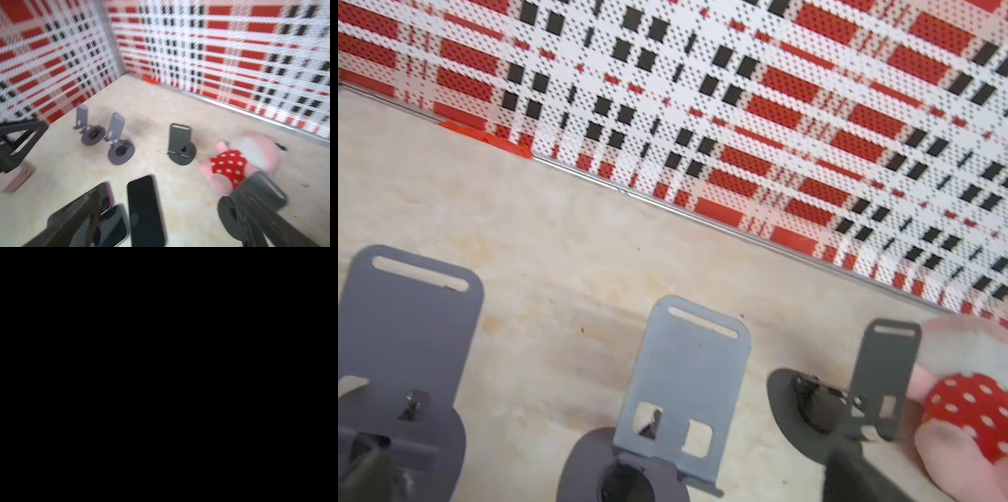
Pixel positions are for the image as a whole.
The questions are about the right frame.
the purple stand at (396, 338) lateral side - Left.
the purple stand at (396, 338) camera depth - 20.3 cm.
